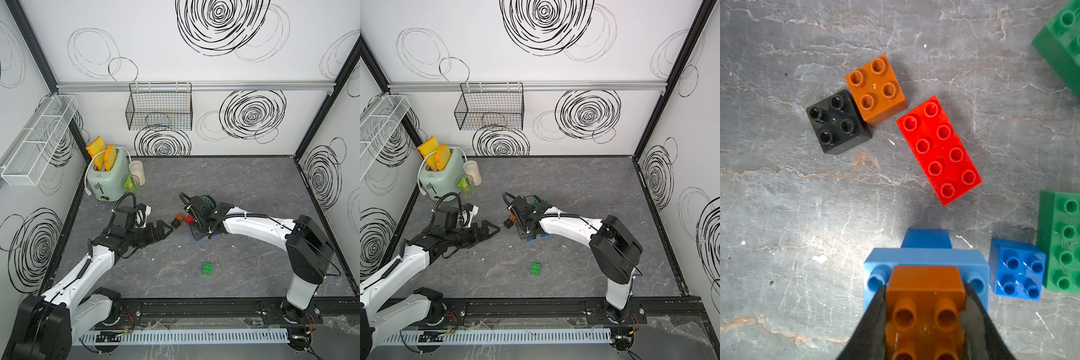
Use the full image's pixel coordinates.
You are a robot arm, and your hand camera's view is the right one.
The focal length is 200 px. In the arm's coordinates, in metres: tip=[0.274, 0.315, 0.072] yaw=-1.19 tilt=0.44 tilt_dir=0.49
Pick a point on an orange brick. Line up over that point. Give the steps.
Orange brick: pixel (923, 311)
Where the gripper would land: (926, 294)
Error right in the picture ≈ 0.000 m
Error up in the picture ≈ 0.002 m
Picture right, in the arm's axes = (cos(yaw), sin(yaw)) = (cos(-1.19), sin(-1.19)) = (0.372, -0.928)
Picture up, in the arm's axes = (-sin(yaw), cos(yaw)) = (0.928, 0.372)
Move = error right × picture right + error up × picture up = 0.000 × (0.372, -0.928) + 0.002 × (0.928, 0.372) = (0.002, 0.001) m
Goal = tip + move = (0.274, 0.315) + (0.002, 0.001) = (0.276, 0.316) m
Distance to move = √(0.002² + 0.001²) = 0.002 m
Lined up to begin with (within 0.02 m)? 0.002 < 0.02, so yes
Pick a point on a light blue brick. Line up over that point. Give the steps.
Light blue brick: pixel (923, 257)
Where the gripper would land: (926, 294)
Error right in the picture ≈ -0.002 m
Error up in the picture ≈ 0.011 m
Picture right, in the arm's axes = (cos(yaw), sin(yaw)) = (cos(-1.19), sin(-1.19)) = (0.372, -0.928)
Picture up, in the arm's axes = (-sin(yaw), cos(yaw)) = (0.928, 0.372)
Move = error right × picture right + error up × picture up = -0.002 × (0.372, -0.928) + 0.011 × (0.928, 0.372) = (0.009, 0.006) m
Goal = tip + move = (0.274, 0.315) + (0.009, 0.006) = (0.283, 0.321) m
Distance to move = √(0.009² + 0.006²) = 0.011 m
Lined up to begin with (within 0.02 m)? 0.011 < 0.02, so yes
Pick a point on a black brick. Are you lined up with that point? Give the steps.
Black brick: pixel (837, 121)
Where the gripper would land: (926, 294)
Error right in the picture ≈ -0.064 m
Error up in the picture ≈ 0.086 m
Picture right, in the arm's axes = (cos(yaw), sin(yaw)) = (cos(-1.19), sin(-1.19)) = (0.372, -0.928)
Picture up, in the arm's axes = (-sin(yaw), cos(yaw)) = (0.928, 0.372)
Move = error right × picture right + error up × picture up = -0.064 × (0.372, -0.928) + 0.086 × (0.928, 0.372) = (0.056, 0.091) m
Goal = tip + move = (0.274, 0.315) + (0.056, 0.091) = (0.330, 0.406) m
Distance to move = √(0.056² + 0.091²) = 0.107 m
Lined up (within 0.02 m)? 0.107 ≥ 0.02, so no
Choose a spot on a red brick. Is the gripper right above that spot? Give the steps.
Red brick: pixel (938, 149)
Where the gripper would land: (926, 294)
Error right in the picture ≈ 0.005 m
Error up in the picture ≈ 0.068 m
Picture right, in the arm's axes = (cos(yaw), sin(yaw)) = (cos(-1.19), sin(-1.19)) = (0.372, -0.928)
Picture up, in the arm's axes = (-sin(yaw), cos(yaw)) = (0.928, 0.372)
Move = error right × picture right + error up × picture up = 0.005 × (0.372, -0.928) + 0.068 × (0.928, 0.372) = (0.065, 0.021) m
Goal = tip + move = (0.274, 0.315) + (0.065, 0.021) = (0.339, 0.336) m
Distance to move = √(0.065² + 0.021²) = 0.068 m
Lined up (within 0.02 m)? 0.068 ≥ 0.02, so no
